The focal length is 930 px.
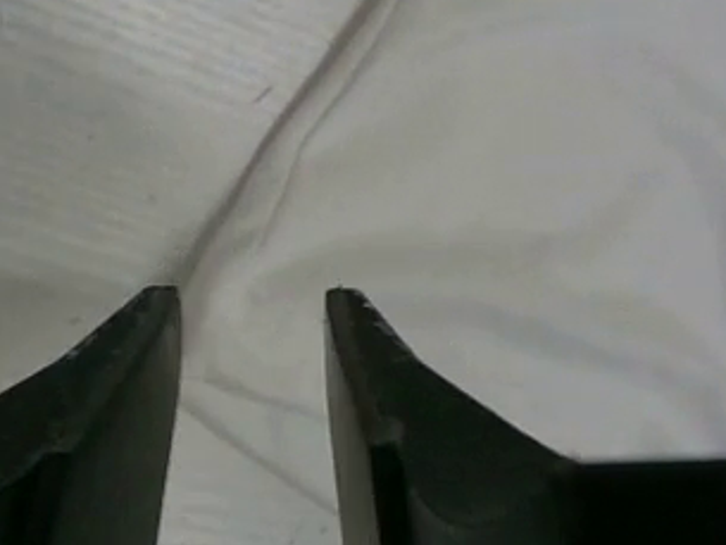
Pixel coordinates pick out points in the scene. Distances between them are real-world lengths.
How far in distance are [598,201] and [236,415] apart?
0.116 m

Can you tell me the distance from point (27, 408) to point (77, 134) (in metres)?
0.086

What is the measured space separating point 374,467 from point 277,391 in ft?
0.388

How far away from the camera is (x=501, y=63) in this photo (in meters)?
0.224

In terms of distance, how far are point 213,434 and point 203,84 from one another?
7.4 cm

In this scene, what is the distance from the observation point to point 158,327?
13.5 centimetres

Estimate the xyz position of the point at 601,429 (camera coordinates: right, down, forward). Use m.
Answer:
(0.067, 0.044, 0.276)

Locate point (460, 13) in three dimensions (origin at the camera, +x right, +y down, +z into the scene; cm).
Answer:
(2.2, -6.0, 21.4)

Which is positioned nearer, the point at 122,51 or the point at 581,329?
the point at 122,51

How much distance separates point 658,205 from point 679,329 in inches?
1.65

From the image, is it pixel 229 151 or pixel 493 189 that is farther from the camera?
pixel 493 189

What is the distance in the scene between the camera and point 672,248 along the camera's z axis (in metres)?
0.278

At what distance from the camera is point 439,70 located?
0.214 meters

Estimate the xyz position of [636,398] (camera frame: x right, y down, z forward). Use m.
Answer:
(0.079, 0.036, 0.283)

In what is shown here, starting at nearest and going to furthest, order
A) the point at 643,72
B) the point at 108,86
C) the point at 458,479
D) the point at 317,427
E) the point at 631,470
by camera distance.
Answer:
1. the point at 631,470
2. the point at 458,479
3. the point at 108,86
4. the point at 317,427
5. the point at 643,72

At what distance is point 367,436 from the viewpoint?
94mm

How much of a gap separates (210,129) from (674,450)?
0.628ft

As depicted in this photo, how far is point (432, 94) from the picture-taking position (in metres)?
0.214

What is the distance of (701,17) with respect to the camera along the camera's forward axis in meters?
0.265

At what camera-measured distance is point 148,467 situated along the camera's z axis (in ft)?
0.433

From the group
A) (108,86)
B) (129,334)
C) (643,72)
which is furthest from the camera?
(643,72)

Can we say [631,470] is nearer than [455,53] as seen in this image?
Yes

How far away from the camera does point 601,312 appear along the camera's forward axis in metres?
0.265
